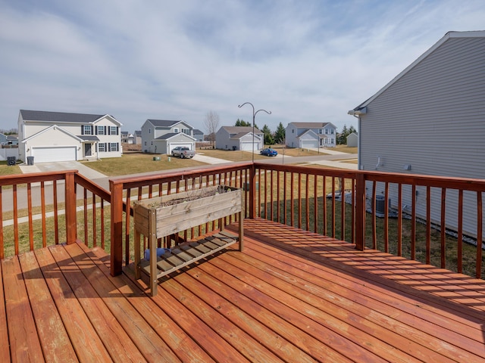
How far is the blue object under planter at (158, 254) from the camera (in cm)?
274.4
